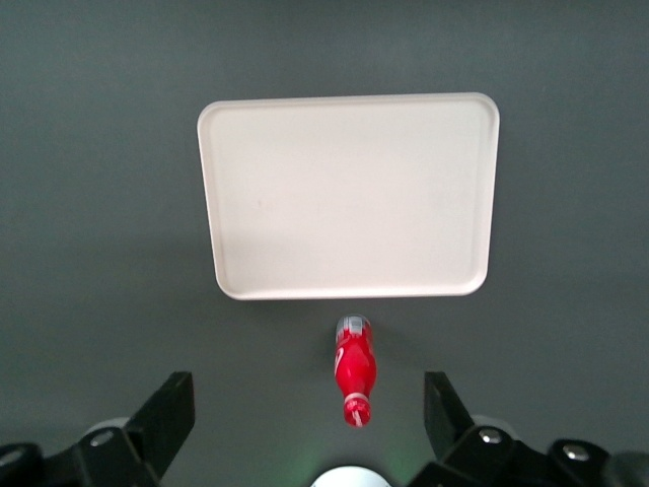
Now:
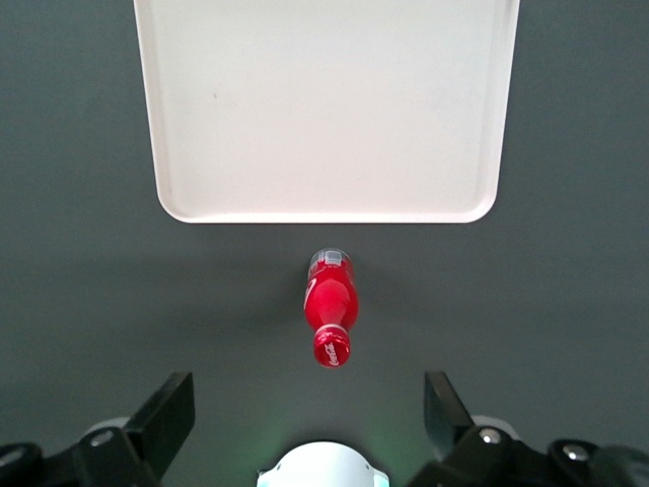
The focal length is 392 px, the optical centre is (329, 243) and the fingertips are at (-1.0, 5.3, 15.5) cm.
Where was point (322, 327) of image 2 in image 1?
[349, 396]
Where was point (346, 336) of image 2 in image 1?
[367, 403]
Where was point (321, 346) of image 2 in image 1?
[350, 413]
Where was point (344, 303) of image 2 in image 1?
[365, 373]
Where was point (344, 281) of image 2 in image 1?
[365, 350]
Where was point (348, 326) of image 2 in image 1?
[369, 390]
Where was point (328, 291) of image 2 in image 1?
[352, 362]
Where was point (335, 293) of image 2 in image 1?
[358, 364]
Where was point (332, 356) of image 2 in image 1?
[357, 420]
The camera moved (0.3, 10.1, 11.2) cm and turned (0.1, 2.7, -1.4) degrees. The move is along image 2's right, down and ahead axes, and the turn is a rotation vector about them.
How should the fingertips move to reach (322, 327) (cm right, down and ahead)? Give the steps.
In image 1: (349, 396)
Lens distortion: small
Corrected for the turn = (349, 396) rotated by (-0.1, -2.7, 1.4) degrees = (327, 397)
Parallax in y = 397 - 327 = 70 px
Pixels from centre = 397 - 243 = 154 px
Depth = (focal length * move down - pixels from centre * move ahead) / parallax = (392 * 10.1 - 154 * 11.2) / 70 = (3959.2 - 1724.8) / 70 = 2234.4 / 70 = 31.9 cm
Right of the camera = (x - centre x) * depth / focal length = (322 - 329) * 31.9 / 392 = -0.6 cm
Down from the camera = (y - centre y) * depth / focal length = (327 - 243) * 31.9 / 392 = 6.8 cm
From the fingertips = (right, down, depth) - fingertips = (-0.6, 6.8, 31.9) - (-1.0, 5.3, 15.5) = (0.4, 1.5, 16.4) cm
Is that point where the fingertips would close? no
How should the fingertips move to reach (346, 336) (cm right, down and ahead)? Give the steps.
In image 1: (367, 403)
Lens distortion: small
Corrected for the turn = (367, 403) rotated by (-0.1, -2.7, 1.4) degrees = (345, 404)
Parallax in y = 404 - 336 = 68 px
Pixels from centre = 404 - 243 = 161 px
Depth = (focal length * move down - pixels from centre * move ahead) / parallax = (392 * 10.1 - 161 * 11.2) / 68 = (3959.2 - 1803.2) / 68 = 2156 / 68 = 31.7 cm
Right of the camera = (x - centre x) * depth / focal length = (346 - 329) * 31.7 / 392 = 1.4 cm
Down from the camera = (y - centre y) * depth / focal length = (336 - 243) * 31.7 / 392 = 7.5 cm
From the fingertips = (right, down, depth) - fingertips = (1.4, 7.5, 31.7) - (-1.0, 5.3, 15.5) = (2.4, 2.2, 16.2) cm
Is that point where the fingertips would close? no
